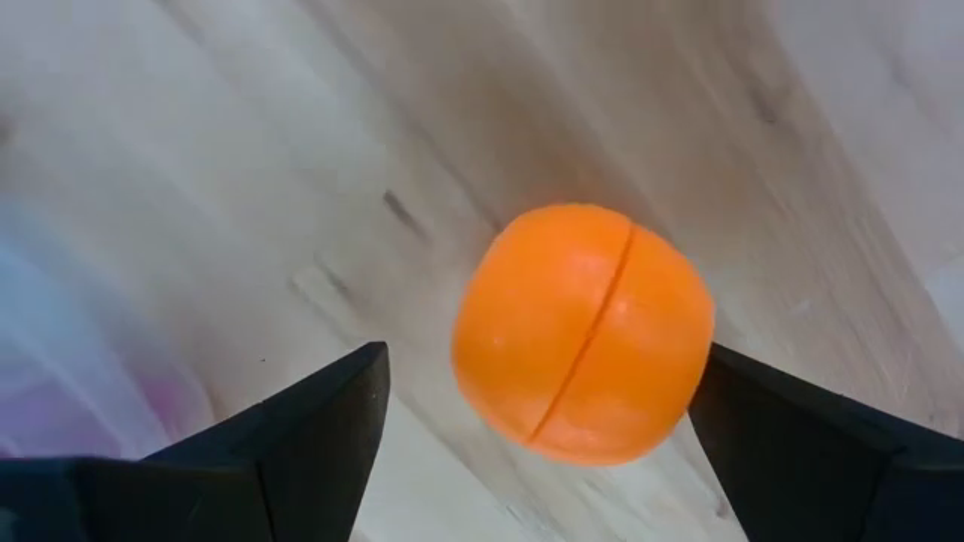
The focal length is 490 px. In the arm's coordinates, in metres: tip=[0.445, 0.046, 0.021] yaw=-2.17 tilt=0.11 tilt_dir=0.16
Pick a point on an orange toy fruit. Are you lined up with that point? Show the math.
Orange toy fruit: at (585, 334)
Going straight down, the gripper lands at: (531, 361)
Gap right in the picture ≈ 0.009 m
Gap up in the picture ≈ 0.016 m
Picture right, in the arm's axes = (cos(yaw), sin(yaw)) = (cos(-2.17), sin(-2.17)) = (-0.564, -0.826)
Picture up, in the arm's axes = (-sin(yaw), cos(yaw)) = (0.826, -0.564)
Move = gap right · picture right + gap up · picture up = 0.009 · (-0.564, -0.826) + 0.016 · (0.826, -0.564) = (0.008, -0.016) m
Goal = tip + move = (0.445, 0.046) + (0.008, -0.016) = (0.453, 0.030) m
Length of the move = √(0.008² + (-0.016)²) = 0.018 m
Lined up (within 0.02 m)? 0.018 < 0.02, so yes
